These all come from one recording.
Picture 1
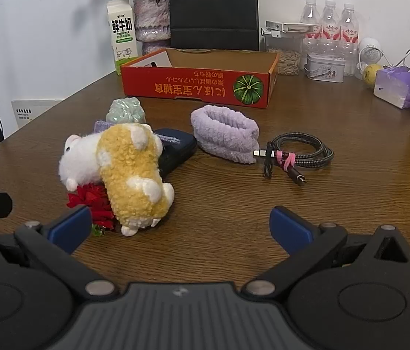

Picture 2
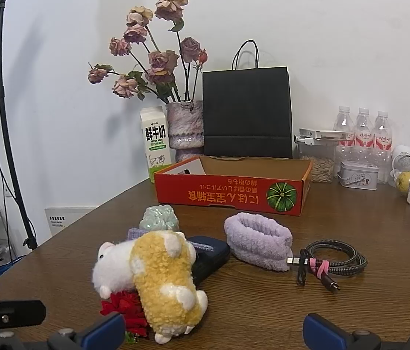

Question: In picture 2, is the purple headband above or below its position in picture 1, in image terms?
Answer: below

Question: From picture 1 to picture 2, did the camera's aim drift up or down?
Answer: up

